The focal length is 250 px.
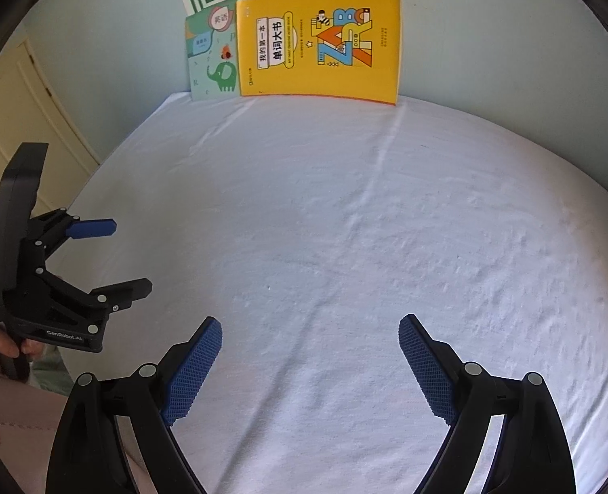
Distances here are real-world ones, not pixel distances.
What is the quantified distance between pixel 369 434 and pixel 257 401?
0.302 feet

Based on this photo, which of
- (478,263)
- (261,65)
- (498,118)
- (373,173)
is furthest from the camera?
(261,65)

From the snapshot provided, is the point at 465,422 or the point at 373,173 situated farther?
the point at 373,173

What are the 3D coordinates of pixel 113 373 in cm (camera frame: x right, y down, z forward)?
(-22.2, 14.3, 19.4)

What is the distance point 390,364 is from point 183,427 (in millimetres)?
192

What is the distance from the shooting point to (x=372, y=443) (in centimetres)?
13.8

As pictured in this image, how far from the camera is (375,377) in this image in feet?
0.544

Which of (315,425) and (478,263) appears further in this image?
(478,263)

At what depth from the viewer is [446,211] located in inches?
9.15

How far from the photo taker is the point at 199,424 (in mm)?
162

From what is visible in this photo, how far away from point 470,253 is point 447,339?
90 mm

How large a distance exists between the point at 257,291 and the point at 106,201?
398mm

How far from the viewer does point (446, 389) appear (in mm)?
62

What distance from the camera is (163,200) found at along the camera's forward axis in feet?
1.052

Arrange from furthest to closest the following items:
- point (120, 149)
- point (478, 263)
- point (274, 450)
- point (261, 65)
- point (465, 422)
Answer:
1. point (120, 149)
2. point (261, 65)
3. point (478, 263)
4. point (274, 450)
5. point (465, 422)

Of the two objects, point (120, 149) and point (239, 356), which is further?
point (120, 149)

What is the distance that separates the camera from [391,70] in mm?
315

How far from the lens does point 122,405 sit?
0.052 metres

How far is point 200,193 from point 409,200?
0.260 metres

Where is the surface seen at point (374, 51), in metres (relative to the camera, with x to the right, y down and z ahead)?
(0.113, -0.326, 0.305)

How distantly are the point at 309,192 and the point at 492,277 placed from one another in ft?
0.699

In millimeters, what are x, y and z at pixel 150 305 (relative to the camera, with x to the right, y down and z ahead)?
(-171, 63, 233)

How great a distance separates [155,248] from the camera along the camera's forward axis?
0.274m
